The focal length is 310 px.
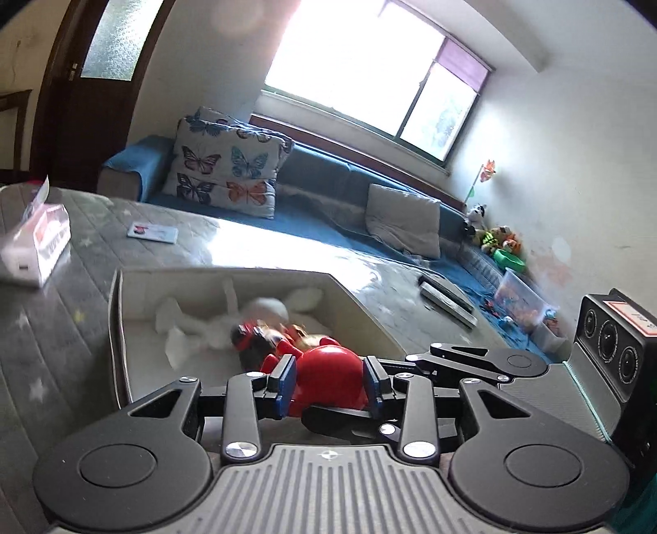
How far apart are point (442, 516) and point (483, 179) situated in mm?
2827

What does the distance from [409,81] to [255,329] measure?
9.713 ft

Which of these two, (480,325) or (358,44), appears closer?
(480,325)

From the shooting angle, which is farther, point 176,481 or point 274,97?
point 274,97

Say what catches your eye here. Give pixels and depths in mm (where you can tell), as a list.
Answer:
- cardboard box (119,321): 201 mm
- tissue pack (35,246)
- red piggy toy (329,380): 157 mm
- white plush doll (214,325): 305 mm
- black-haired doll (251,341): 280 mm
- card (152,232): 443 mm

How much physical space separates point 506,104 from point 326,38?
1.766 metres

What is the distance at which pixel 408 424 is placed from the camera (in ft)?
0.237

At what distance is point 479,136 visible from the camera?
249.2cm

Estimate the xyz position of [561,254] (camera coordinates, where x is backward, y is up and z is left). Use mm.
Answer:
(-1724, 242, -1646)

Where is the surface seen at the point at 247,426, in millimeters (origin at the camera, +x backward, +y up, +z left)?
(-67, -33, 20)

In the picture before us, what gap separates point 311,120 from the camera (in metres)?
2.268

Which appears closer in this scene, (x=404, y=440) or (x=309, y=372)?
(x=404, y=440)

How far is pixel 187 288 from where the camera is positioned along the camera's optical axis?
30.9cm

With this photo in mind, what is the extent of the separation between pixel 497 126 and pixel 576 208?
1.187 meters

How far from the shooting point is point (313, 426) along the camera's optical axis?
0.153 meters

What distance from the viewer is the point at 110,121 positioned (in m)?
1.438

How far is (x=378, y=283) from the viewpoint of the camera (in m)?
0.638

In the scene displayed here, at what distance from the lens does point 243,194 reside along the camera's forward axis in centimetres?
148.3
